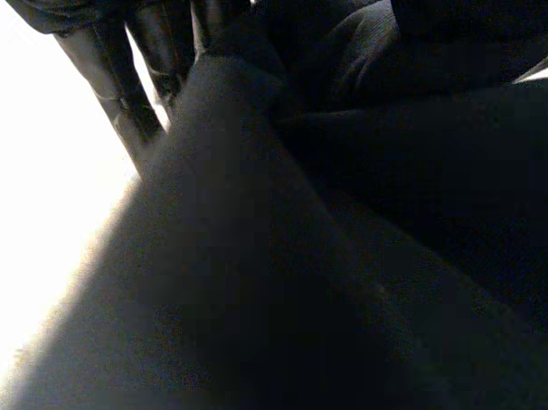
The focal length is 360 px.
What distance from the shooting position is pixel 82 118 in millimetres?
847

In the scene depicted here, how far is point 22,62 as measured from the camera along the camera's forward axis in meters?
0.77

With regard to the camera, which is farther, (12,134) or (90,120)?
(90,120)

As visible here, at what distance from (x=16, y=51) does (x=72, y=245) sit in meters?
0.46

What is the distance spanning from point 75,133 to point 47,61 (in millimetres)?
185

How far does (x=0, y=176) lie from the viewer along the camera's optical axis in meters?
0.65

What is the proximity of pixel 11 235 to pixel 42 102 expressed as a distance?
1.056ft

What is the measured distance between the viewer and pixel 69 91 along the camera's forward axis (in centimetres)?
84.2

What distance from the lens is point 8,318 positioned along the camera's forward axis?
0.58m

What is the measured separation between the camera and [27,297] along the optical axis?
61.5 centimetres

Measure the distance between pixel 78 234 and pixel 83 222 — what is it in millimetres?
31

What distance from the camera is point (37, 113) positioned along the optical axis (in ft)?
2.48

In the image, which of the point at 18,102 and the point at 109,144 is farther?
the point at 109,144

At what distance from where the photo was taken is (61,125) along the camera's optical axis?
2.601 ft

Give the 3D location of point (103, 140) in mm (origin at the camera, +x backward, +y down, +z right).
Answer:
(-874, -161, -424)

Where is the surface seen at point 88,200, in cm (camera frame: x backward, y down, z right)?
(-78.0, -1.1, -41.3)
